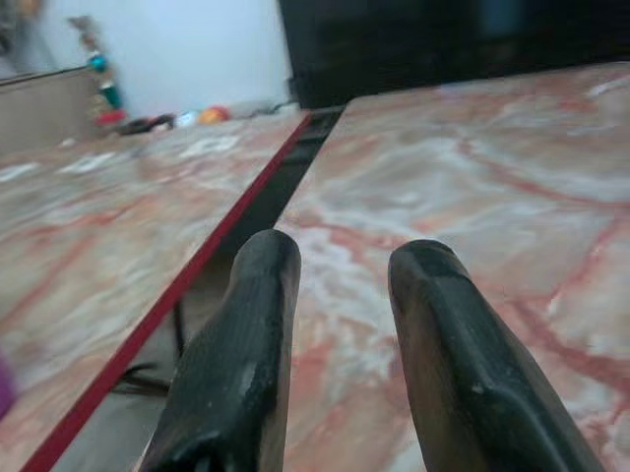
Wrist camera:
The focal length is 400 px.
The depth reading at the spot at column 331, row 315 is 0.267m.
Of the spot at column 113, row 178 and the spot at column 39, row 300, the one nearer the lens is the spot at column 39, row 300.
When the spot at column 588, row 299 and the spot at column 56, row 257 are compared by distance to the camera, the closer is the spot at column 588, row 299.
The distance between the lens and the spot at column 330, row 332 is 0.253m.
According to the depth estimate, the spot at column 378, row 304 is 0.268m from the camera.
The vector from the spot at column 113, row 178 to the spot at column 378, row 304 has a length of 0.597m.
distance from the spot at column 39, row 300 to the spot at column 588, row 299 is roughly 0.446m
